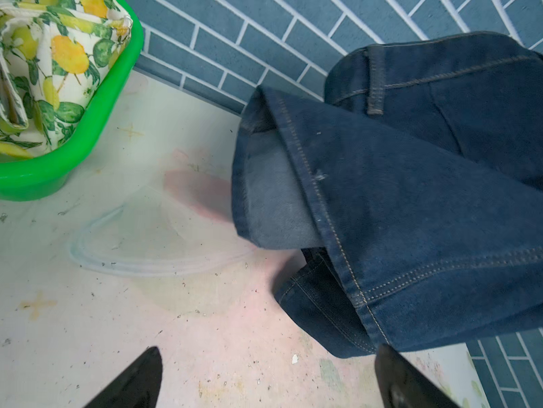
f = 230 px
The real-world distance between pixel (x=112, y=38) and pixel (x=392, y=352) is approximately 303 millimeters.
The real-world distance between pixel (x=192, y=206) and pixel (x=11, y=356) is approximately 205 millimeters.
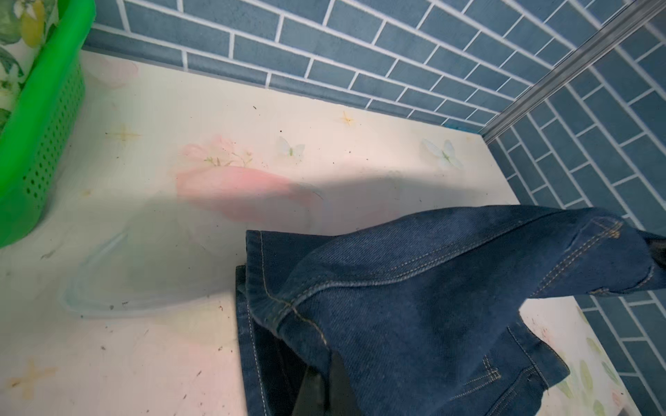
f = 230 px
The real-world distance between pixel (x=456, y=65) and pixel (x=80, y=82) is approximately 593 millimeters.
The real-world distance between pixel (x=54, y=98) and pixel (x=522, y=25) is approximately 672 millimeters.
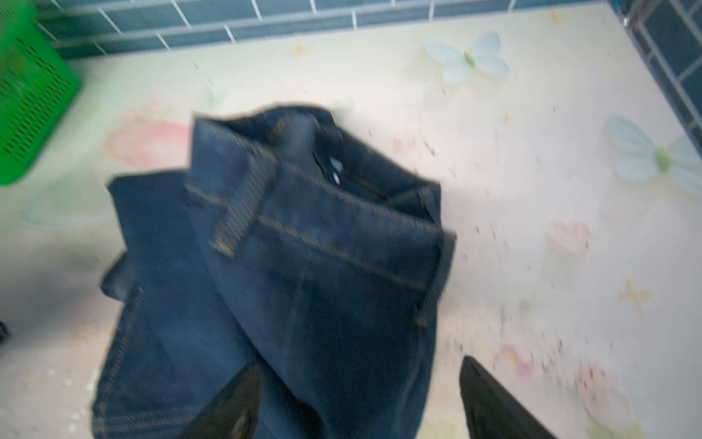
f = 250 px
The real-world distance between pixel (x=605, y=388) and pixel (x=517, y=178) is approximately 189 millimeters.
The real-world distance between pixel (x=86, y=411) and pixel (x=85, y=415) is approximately 3 millimeters.
